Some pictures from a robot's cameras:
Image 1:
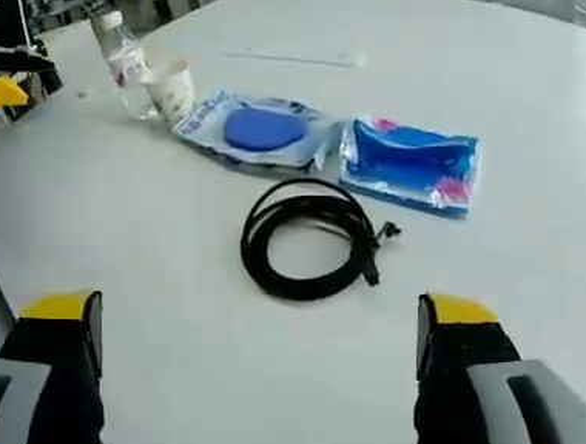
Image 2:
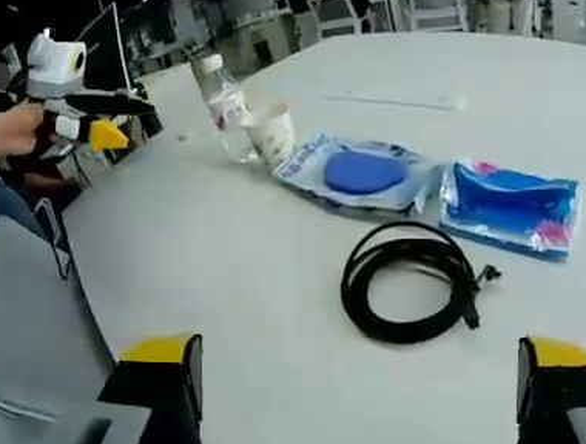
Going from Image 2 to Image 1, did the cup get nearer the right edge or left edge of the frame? left edge
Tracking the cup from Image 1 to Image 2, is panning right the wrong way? no
